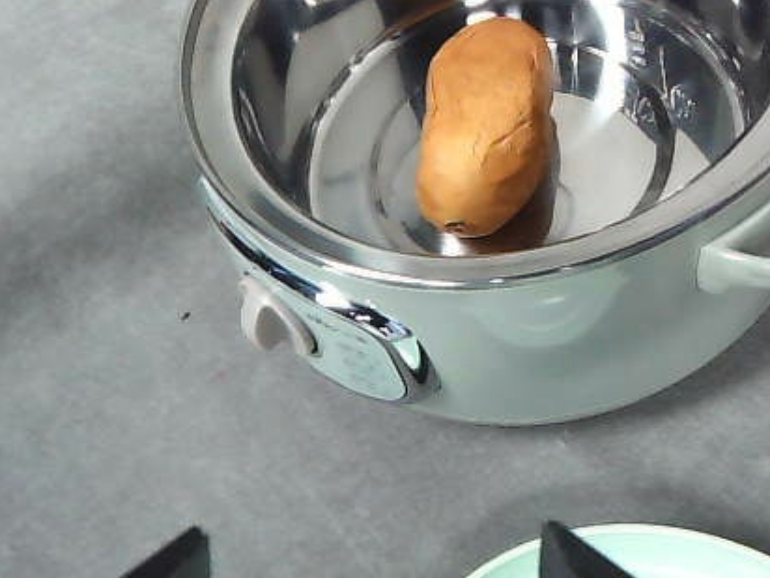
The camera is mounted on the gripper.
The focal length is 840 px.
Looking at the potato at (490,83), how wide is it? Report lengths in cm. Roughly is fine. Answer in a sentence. The real width of the potato at (490,83) is roughly 5 centimeters.
